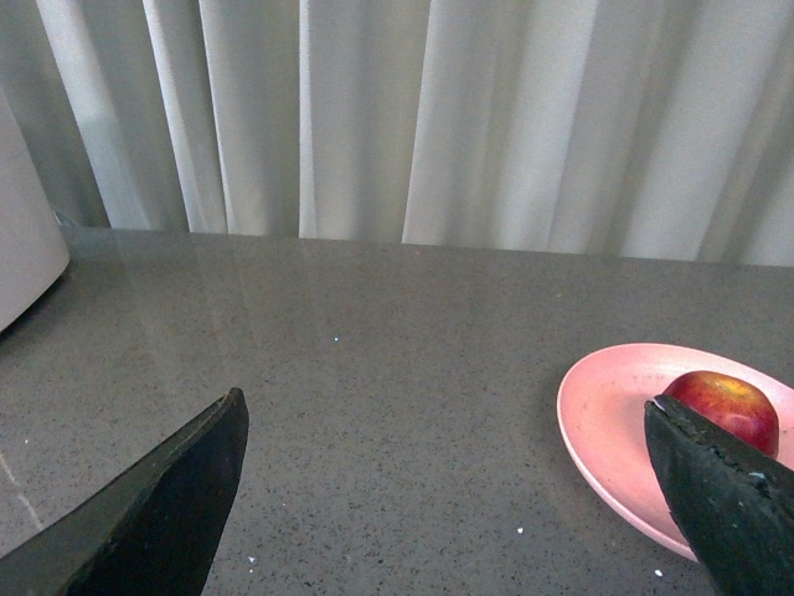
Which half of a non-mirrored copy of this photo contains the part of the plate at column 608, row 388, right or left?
right
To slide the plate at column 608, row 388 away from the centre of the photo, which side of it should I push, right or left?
left
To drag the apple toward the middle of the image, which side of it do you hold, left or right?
left
